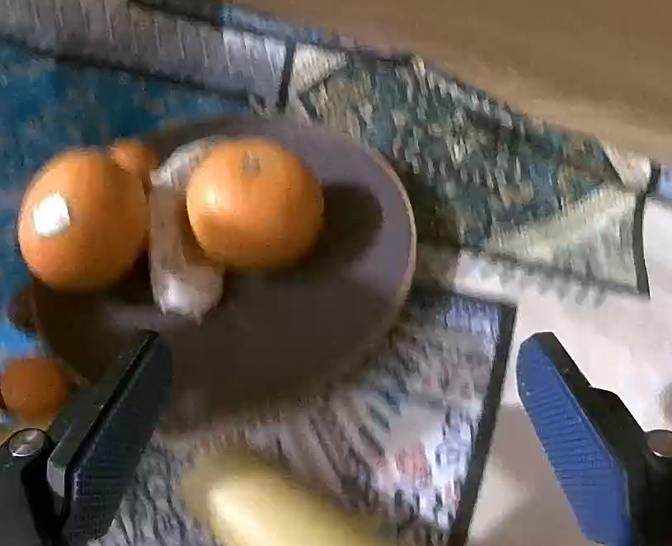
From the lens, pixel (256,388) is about 0.197 m away.
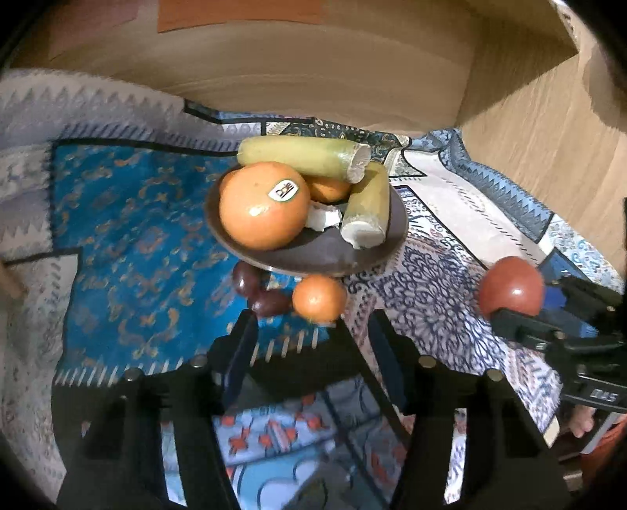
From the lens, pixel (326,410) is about 0.113 m away.
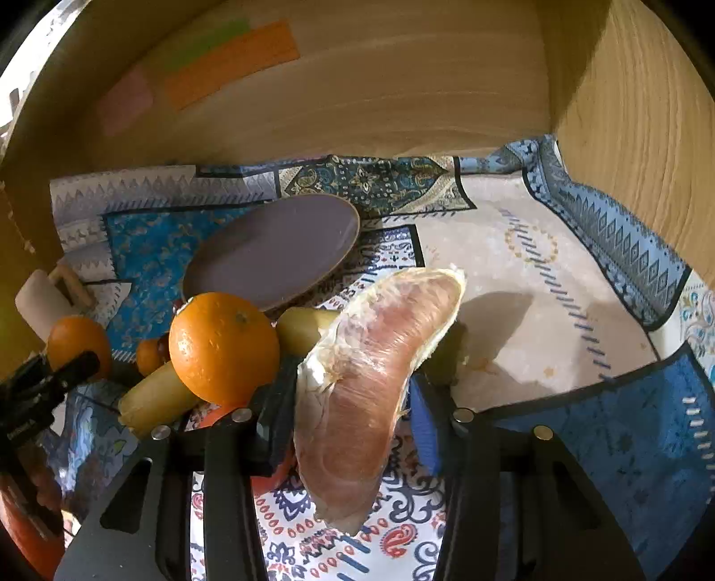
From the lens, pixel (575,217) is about 0.222 m away.
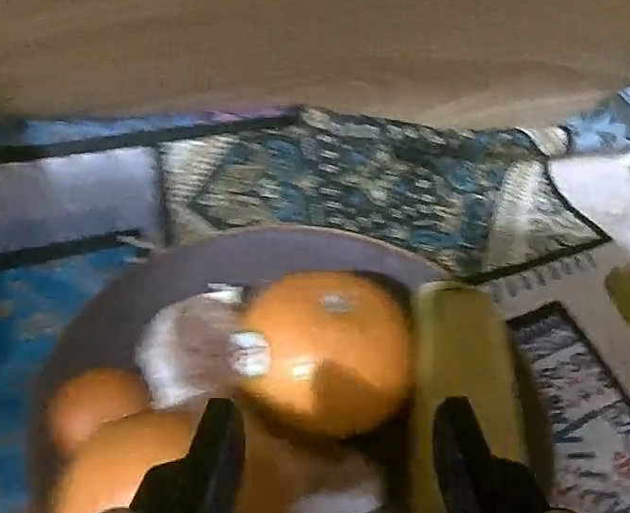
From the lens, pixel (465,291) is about 0.217 m away.
